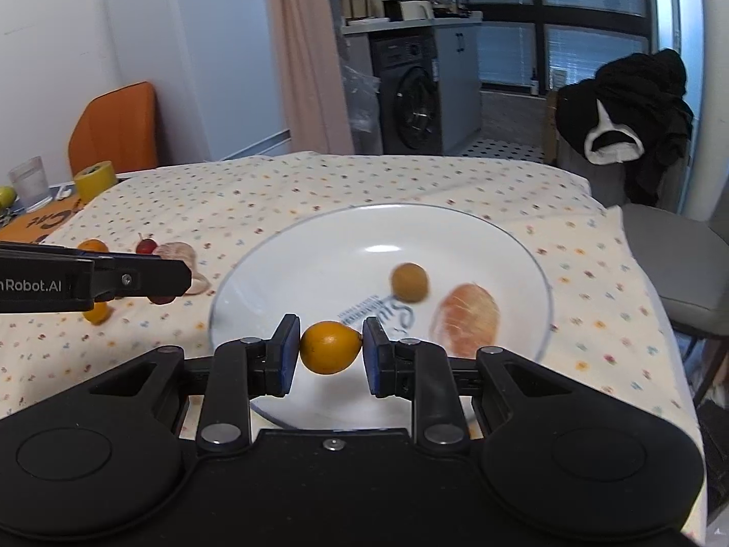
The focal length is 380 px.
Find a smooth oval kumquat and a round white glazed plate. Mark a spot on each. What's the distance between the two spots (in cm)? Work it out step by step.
Smooth oval kumquat: at (329, 346), depth ≈ 12.4 cm
Round white glazed plate: at (517, 254), depth ≈ 23.0 cm
Offset across the image ≈ 12.4 cm
Depth offset = 23.0 − 12.4 = 10.6 cm
Distance = √(offset across the image² + depth offset²) = √(12.4² + 10.6²) = 16.3 cm
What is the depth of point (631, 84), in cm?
72.9
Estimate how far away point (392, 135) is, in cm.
173.3
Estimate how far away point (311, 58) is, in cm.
121.5
